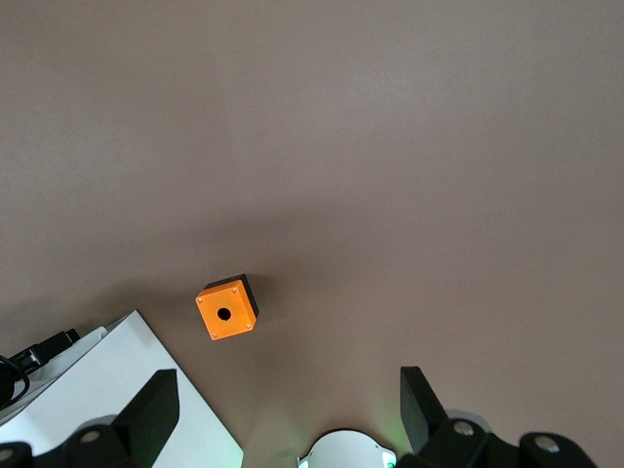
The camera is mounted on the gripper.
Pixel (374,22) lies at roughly 545 millimetres from the camera.
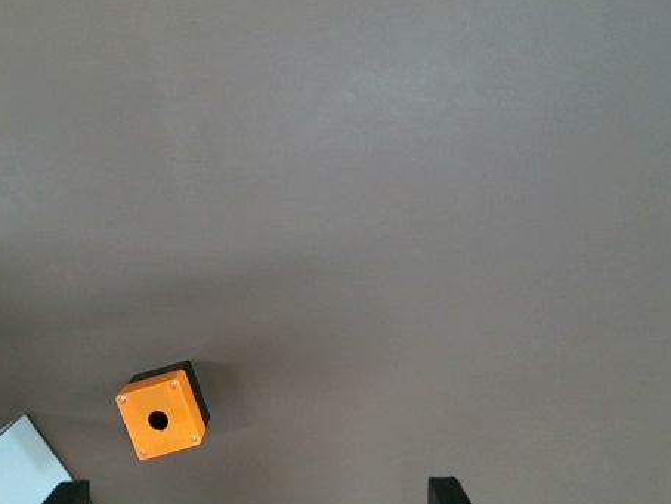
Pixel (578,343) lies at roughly 658 millimetres from the camera.
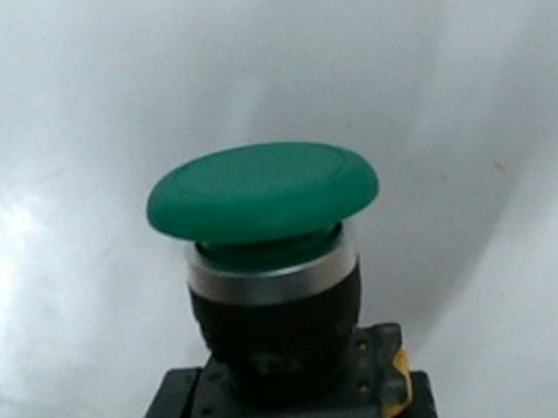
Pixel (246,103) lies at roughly 191 millimetres from the camera.
